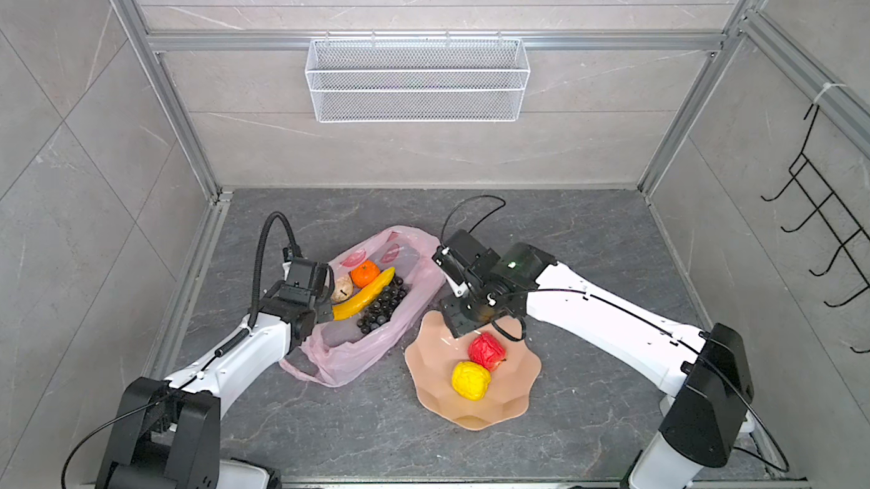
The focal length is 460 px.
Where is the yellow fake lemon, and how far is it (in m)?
(468, 377), 0.838 m
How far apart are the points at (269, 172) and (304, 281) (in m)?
0.619
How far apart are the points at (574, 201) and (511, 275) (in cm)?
73.8
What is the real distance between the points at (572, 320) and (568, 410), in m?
0.425
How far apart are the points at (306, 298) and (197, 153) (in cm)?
65.3
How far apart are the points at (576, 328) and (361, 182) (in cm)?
83.8
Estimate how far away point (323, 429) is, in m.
0.840
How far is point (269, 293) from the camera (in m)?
0.710
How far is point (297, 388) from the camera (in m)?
0.889
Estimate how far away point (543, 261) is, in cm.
56.9
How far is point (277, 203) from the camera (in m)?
1.211
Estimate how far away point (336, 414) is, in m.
0.857
